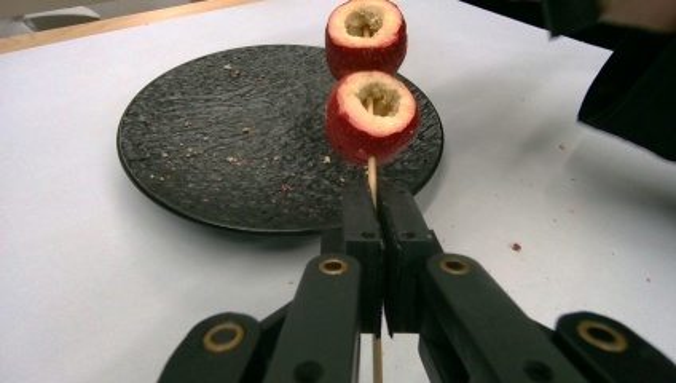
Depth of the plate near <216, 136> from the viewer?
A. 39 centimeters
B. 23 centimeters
B
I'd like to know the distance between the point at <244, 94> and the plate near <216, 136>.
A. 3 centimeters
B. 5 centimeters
B
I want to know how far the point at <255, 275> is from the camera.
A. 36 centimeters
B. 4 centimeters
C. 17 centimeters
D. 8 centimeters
C
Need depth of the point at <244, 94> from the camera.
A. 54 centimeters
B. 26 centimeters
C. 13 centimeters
B
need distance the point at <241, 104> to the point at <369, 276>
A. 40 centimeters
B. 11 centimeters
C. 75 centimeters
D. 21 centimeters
D
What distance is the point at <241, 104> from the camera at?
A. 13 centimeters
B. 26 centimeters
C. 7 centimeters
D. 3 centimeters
B
